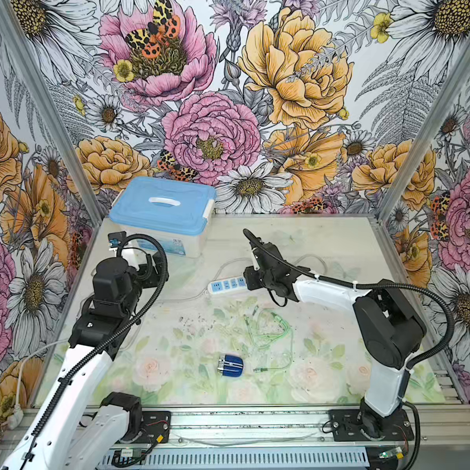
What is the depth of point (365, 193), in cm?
120.0
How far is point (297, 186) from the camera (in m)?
1.17
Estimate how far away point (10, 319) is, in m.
0.77
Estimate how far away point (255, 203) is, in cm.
124.0
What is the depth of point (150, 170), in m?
1.12
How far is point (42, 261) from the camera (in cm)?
90.3
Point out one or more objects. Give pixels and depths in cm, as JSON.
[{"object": "green charging cable", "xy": [291, 331], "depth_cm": 92.7}, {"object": "aluminium front rail", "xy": [192, 426], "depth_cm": 76.9}, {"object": "blue lid storage box", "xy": [174, 212], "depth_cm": 101.0}, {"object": "blue electric shaver", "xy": [232, 366], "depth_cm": 82.4}]
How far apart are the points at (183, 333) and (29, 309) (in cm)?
44.0
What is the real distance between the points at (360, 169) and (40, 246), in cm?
112.0
